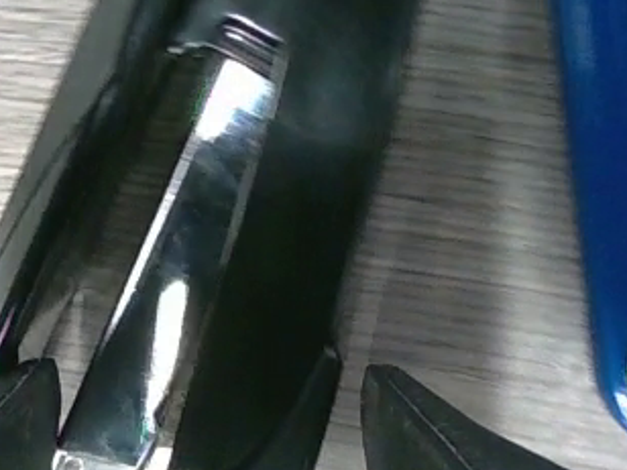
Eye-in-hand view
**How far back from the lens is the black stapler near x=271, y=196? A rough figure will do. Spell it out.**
thirteen centimetres

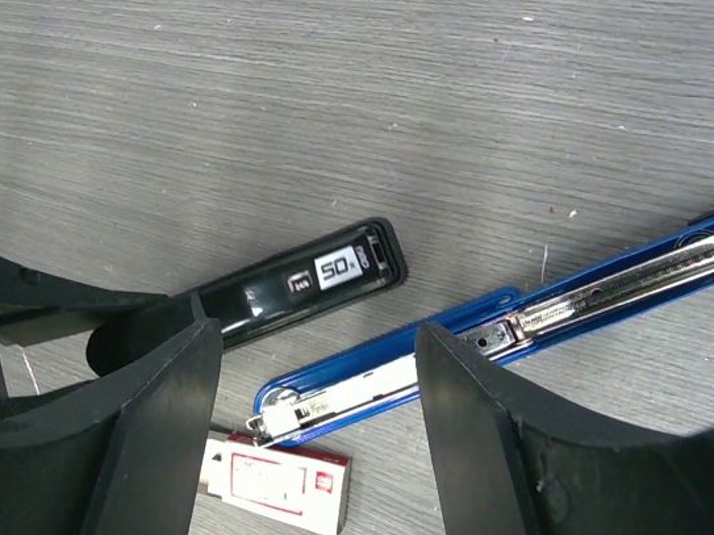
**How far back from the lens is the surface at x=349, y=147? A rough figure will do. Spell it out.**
twenty-seven centimetres

